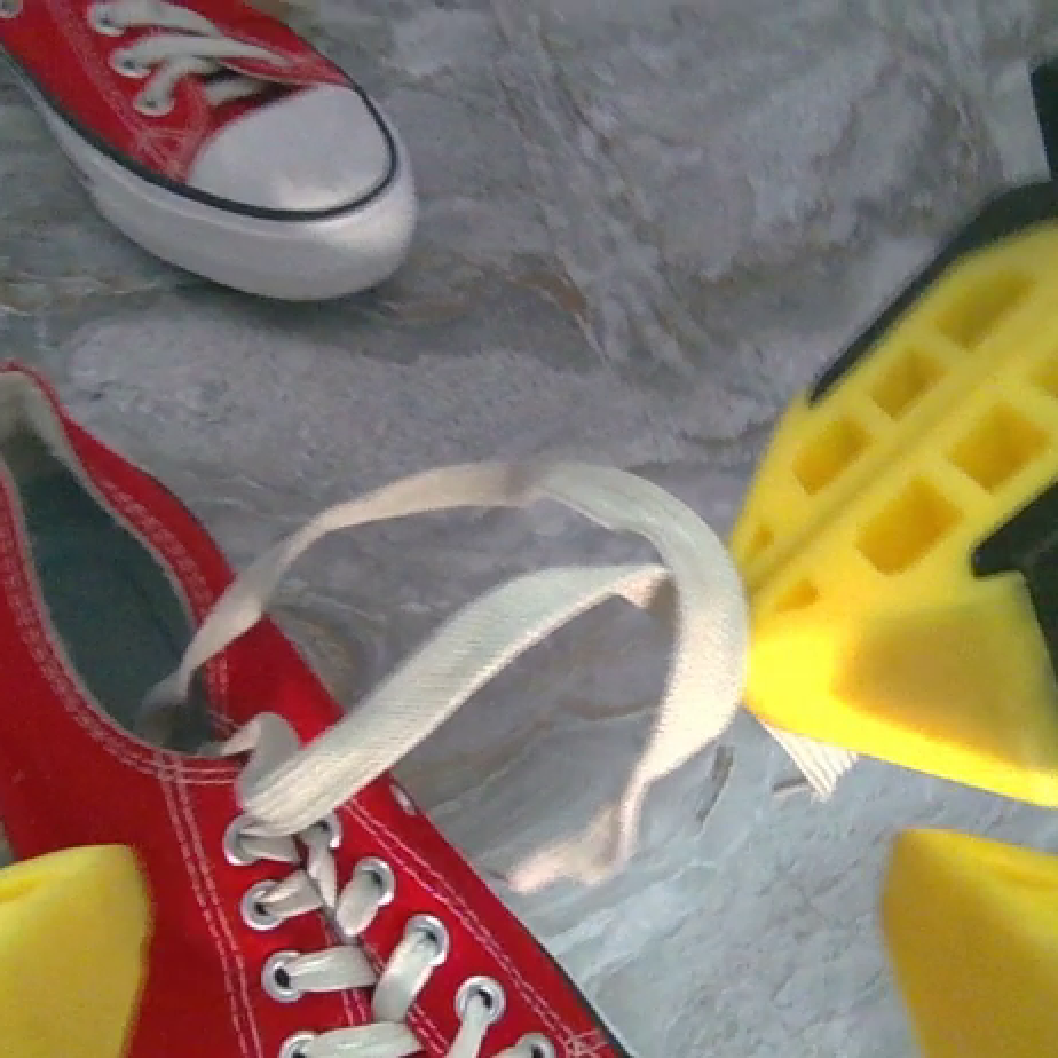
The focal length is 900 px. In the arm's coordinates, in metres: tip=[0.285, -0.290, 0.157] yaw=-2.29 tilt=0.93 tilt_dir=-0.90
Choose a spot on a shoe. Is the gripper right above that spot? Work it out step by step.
Shoe: at (335, 956)
Spot straight below the gripper: (387, 941)
Gap right in the picture ≈ -0.009 m
Gap up in the picture ≈ -0.003 m
Picture right, in the arm's axes = (cos(yaw), sin(yaw)) = (cos(-2.29), sin(-2.29)) = (-0.659, -0.752)
Picture up, in the arm's axes = (-sin(yaw), cos(yaw)) = (0.752, -0.659)
Move = gap right × picture right + gap up × picture up = -0.009 × (-0.659, -0.752) + (-0.003) × (0.752, -0.659) = (0.004, 0.009) m
Target = tip + move = (0.285, -0.290) + (0.004, 0.009) = (0.289, -0.281) m
Distance to move = √(0.004² + 0.009²) = 0.010 m
Lined up (within 0.02 m)? 0.010 < 0.02, so yes
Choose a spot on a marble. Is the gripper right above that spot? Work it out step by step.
Marble: at (676, 193)
Spot straight below the gripper: (387, 941)
Gap right in the picture ≈ 0.101 m
Gap up in the picture ≈ 0.270 m
Picture right, in the arm's axes = (cos(yaw), sin(yaw)) = (cos(-2.29), sin(-2.29)) = (-0.659, -0.752)
Picture up, in the arm's axes = (-sin(yaw), cos(yaw)) = (0.752, -0.659)
Move = gap right × picture right + gap up × picture up = 0.101 × (-0.659, -0.752) + 0.270 × (0.752, -0.659) = (0.136, -0.254) m
Target = tip + move = (0.285, -0.290) + (0.136, -0.254) = (0.421, -0.544) m
Distance to move = √(0.136² + (-0.254)²) = 0.288 m
Lined up (within 0.02 m)? 0.288 ≥ 0.02, so no
